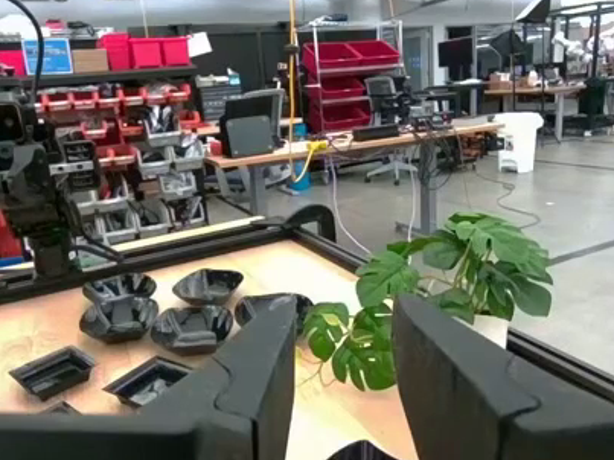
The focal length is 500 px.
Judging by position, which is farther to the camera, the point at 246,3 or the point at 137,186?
the point at 246,3

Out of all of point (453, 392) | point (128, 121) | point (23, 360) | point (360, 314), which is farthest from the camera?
point (128, 121)

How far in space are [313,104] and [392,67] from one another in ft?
2.452

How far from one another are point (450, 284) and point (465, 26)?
564.7 centimetres

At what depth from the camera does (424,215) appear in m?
3.168

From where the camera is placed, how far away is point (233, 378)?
0.067 metres

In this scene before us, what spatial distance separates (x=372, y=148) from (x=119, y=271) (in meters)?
2.093

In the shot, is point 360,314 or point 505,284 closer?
point 505,284

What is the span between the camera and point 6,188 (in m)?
0.485

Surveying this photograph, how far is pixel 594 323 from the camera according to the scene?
7.336ft

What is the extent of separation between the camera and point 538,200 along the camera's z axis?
389.7cm

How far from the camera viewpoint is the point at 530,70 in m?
5.279

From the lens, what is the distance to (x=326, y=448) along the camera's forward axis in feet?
1.173

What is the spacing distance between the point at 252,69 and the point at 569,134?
12.006 ft

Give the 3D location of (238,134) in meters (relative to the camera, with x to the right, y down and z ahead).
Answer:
(-0.343, -0.473, 2.443)

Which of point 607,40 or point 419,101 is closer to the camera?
point 419,101

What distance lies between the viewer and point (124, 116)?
2.198 meters

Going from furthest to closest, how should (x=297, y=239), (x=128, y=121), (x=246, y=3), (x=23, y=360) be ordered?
(x=246, y=3), (x=128, y=121), (x=297, y=239), (x=23, y=360)

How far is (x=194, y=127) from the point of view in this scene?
7.883ft

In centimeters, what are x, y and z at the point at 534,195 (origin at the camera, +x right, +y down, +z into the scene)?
(181.4, -27.5, 399.1)

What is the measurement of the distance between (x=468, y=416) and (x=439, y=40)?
5.785 meters

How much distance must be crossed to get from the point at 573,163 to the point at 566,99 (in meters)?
1.088

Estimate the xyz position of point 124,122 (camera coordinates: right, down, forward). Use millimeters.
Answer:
(-829, -486, 2200)
